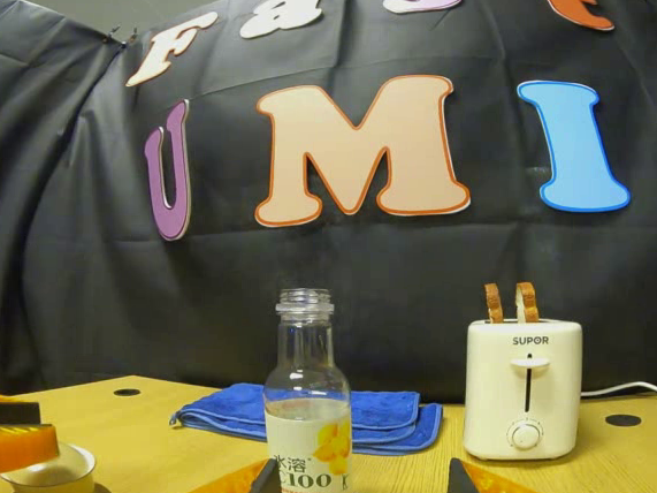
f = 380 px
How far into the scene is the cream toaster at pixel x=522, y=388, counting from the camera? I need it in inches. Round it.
Approximately 11 in.
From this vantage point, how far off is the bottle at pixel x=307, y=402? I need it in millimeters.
I'd estimate 207 mm.
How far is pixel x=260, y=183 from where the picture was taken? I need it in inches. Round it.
I'd estimate 27 in.
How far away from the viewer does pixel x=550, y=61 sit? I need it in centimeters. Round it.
It's about 55 cm away.
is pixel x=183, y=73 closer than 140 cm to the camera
Yes
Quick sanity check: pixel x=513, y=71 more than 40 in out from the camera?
No
